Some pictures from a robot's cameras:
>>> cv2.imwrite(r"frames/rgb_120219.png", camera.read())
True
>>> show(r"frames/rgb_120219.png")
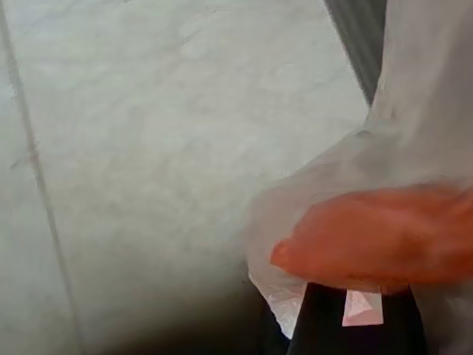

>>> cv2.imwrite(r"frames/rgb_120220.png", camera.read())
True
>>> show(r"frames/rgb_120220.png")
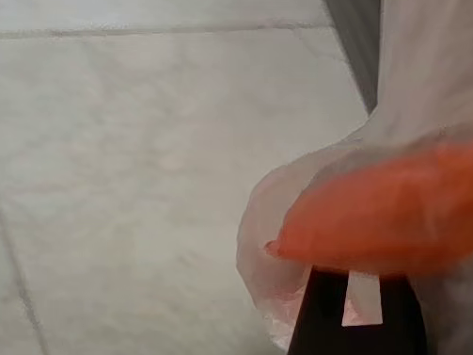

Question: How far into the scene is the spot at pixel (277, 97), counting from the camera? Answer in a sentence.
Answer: Relative to the camera, the spot at pixel (277, 97) sits at a depth of 37.9 cm.

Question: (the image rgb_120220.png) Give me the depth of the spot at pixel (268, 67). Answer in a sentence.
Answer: Seen from the camera, the spot at pixel (268, 67) lies at a depth of 36.7 cm.

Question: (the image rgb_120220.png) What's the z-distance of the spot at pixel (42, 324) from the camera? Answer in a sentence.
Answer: The scene depth at the spot at pixel (42, 324) is 46.7 cm.

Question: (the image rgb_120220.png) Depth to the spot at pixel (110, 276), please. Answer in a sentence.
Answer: Measured from the camera, the spot at pixel (110, 276) is 44.9 cm away.

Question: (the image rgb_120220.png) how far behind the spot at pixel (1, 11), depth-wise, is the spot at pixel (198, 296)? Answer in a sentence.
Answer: Compared with the spot at pixel (1, 11), the spot at pixel (198, 296) is farther from the lens by 13.0 cm.

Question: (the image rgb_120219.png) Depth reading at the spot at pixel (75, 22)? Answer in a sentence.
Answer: The z-distance from the camera to the spot at pixel (75, 22) is 38.0 cm.

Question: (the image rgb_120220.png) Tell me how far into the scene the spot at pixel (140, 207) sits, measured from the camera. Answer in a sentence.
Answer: The spot at pixel (140, 207) appears at a camera distance of 41.7 cm.

